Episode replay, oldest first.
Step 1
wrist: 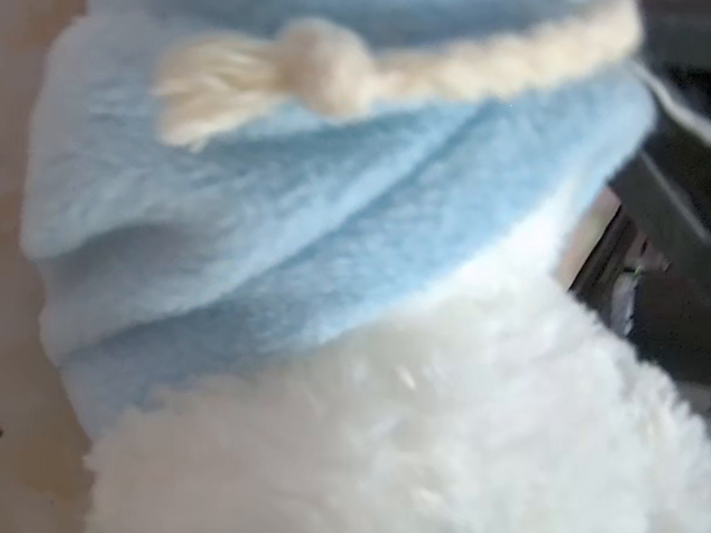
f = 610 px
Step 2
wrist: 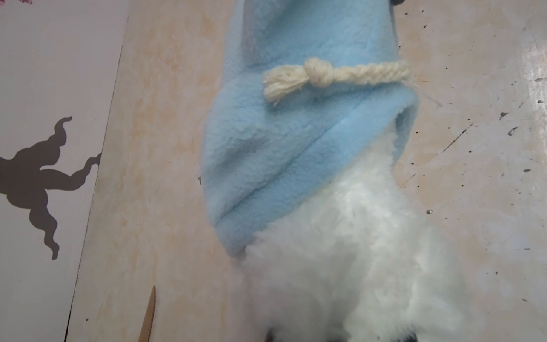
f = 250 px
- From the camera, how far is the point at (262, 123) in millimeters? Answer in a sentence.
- The point at (262, 123) is at a depth of 84 mm.
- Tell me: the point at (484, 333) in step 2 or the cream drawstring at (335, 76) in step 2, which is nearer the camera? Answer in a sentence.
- Between the point at (484, 333) in step 2 and the cream drawstring at (335, 76) in step 2, the lens is nearest to the cream drawstring at (335, 76) in step 2.
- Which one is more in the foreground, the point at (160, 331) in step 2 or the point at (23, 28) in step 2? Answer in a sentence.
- Out of the point at (160, 331) in step 2 and the point at (23, 28) in step 2, closest to the camera is the point at (160, 331) in step 2.
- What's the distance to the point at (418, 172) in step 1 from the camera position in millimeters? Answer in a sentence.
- The camera is separated from the point at (418, 172) in step 1 by 70 mm.
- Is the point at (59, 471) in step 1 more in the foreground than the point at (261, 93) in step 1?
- Nope
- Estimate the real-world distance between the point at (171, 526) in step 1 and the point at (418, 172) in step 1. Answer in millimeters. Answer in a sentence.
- A string stretched from the point at (171, 526) in step 1 to the point at (418, 172) in step 1 would measure 47 mm.
